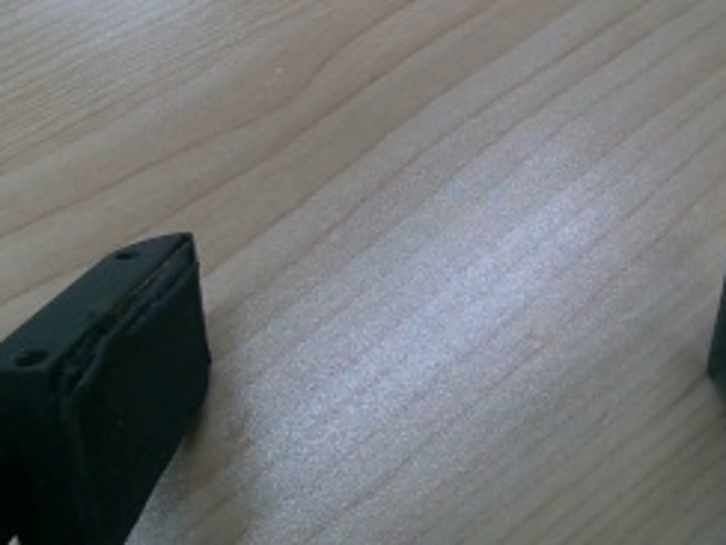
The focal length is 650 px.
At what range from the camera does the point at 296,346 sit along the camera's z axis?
0.358 feet

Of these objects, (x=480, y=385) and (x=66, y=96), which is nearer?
(x=480, y=385)

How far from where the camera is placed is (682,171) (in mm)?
119

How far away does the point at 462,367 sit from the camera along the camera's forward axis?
106 mm

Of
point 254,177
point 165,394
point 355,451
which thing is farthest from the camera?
point 254,177

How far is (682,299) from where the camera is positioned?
0.108m

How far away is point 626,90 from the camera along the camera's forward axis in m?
0.127

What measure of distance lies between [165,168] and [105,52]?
0.106 ft

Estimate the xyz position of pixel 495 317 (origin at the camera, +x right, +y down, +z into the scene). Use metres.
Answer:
(0.023, 0.008, 0.109)

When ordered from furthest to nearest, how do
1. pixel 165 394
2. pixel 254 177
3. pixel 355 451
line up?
pixel 254 177
pixel 355 451
pixel 165 394

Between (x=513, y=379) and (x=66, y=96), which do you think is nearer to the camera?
(x=513, y=379)

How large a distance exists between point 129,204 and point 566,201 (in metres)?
0.080

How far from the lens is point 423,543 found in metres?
0.095

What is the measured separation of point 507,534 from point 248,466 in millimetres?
41

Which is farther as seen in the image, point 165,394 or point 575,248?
point 575,248

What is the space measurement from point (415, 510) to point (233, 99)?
85 millimetres

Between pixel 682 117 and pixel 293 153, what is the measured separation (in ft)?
0.253

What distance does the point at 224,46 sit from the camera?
137 millimetres

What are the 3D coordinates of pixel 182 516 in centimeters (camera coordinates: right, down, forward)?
(-2.7, 3.7, 9.9)

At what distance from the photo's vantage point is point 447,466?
0.326ft

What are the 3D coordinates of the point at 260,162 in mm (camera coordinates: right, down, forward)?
(-19, -21, 124)

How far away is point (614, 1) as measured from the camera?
13.7cm

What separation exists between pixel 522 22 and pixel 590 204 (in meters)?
0.045
